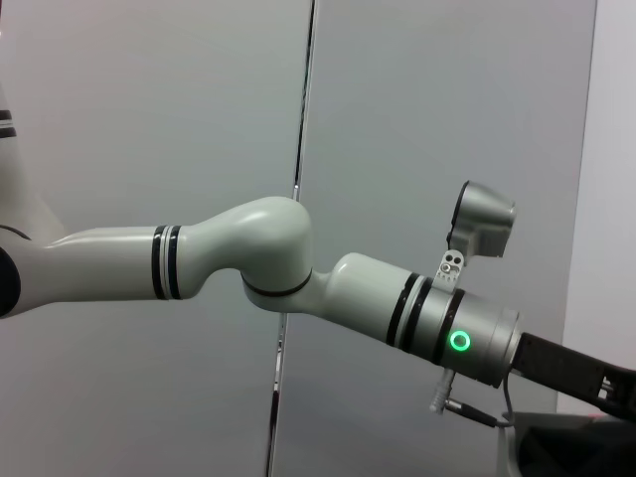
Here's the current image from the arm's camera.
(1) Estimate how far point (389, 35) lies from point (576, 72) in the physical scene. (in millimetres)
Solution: About 270 mm
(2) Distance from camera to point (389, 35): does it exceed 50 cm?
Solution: Yes
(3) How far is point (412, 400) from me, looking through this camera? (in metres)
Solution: About 0.784 m
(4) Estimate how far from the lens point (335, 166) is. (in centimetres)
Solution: About 78.2 cm
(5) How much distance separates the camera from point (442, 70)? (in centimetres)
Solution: About 81.1 cm
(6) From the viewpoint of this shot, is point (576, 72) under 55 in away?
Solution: Yes
